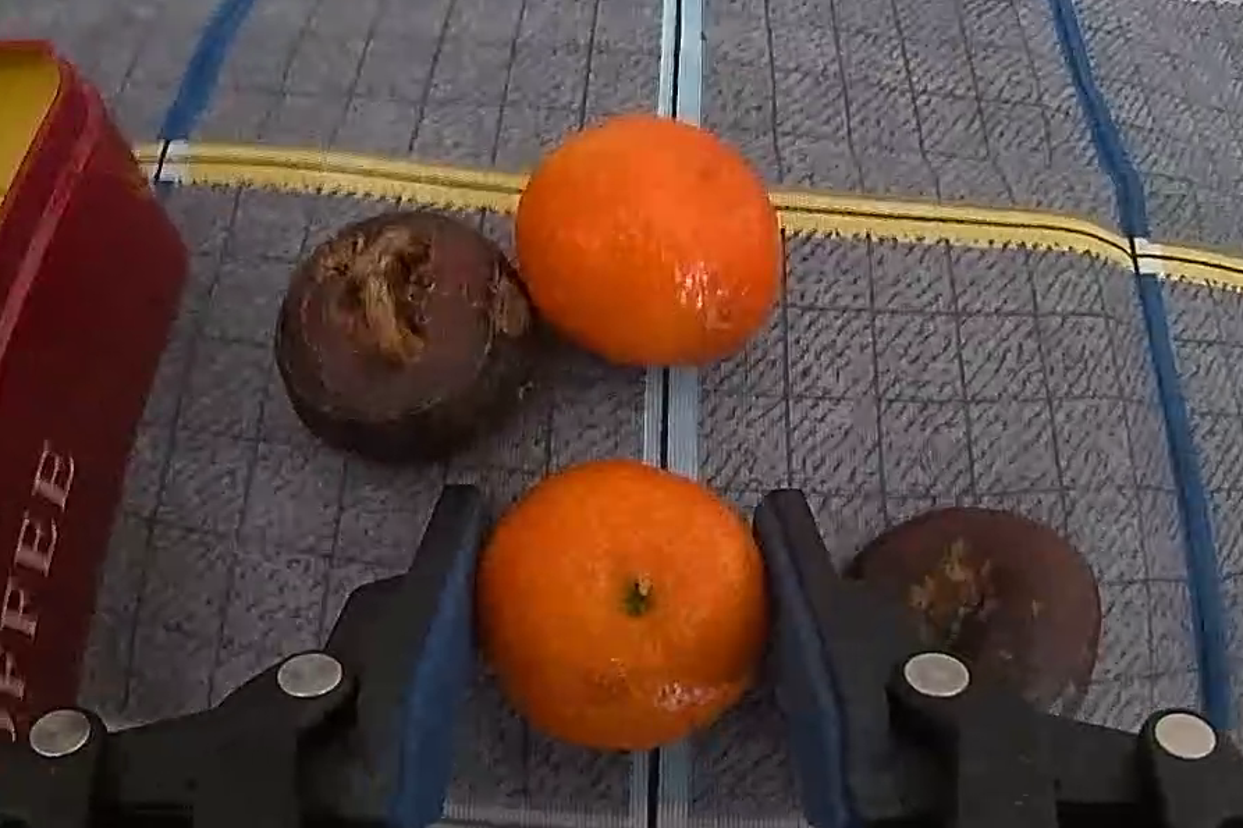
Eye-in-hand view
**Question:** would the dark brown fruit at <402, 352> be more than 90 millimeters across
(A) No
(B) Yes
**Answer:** (A)

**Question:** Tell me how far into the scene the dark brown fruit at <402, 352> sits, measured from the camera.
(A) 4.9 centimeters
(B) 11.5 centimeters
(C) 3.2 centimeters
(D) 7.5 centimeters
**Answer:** (B)

